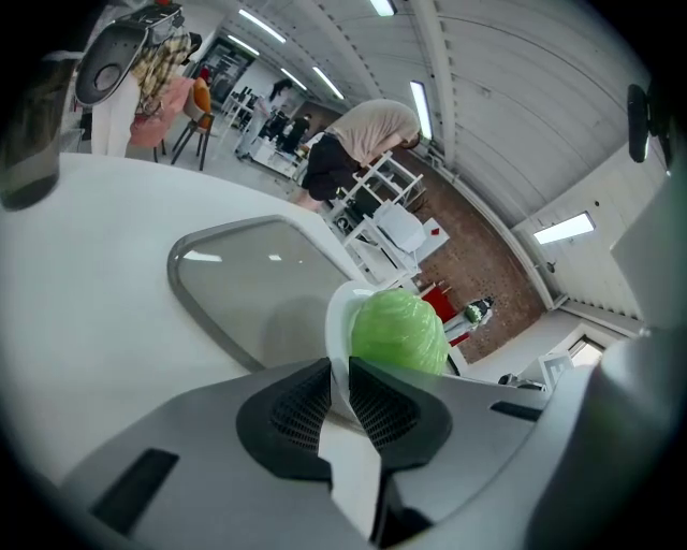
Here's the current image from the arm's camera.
The z-distance from the camera to the point at (x=468, y=226) is 9ft.
The camera's distance to the point at (x=264, y=164) is greater than its distance to the point at (x=391, y=223) by 5ft.
Relative to the camera, the point at (x=271, y=148) sits at a depth of 8ft.
Straight-line distance, the point at (x=433, y=204) to the point at (x=391, y=223): 9ft.
